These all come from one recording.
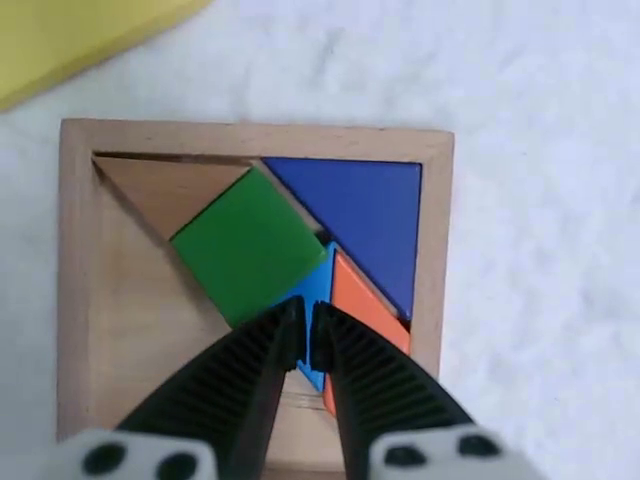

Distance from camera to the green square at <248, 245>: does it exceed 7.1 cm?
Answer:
yes
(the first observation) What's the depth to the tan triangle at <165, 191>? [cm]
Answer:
13.8 cm
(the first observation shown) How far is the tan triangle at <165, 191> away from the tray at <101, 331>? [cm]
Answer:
5.3 cm
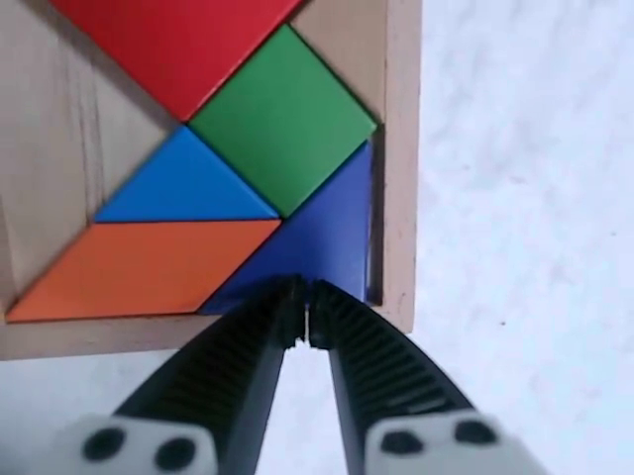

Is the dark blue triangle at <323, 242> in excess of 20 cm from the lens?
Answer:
no
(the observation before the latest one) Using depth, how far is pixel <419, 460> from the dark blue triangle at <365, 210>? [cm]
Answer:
7.8 cm
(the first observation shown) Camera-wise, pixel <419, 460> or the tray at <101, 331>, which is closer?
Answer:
pixel <419, 460>
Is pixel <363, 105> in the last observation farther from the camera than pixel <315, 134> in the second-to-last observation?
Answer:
no
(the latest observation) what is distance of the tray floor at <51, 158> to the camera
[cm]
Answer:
11.4 cm
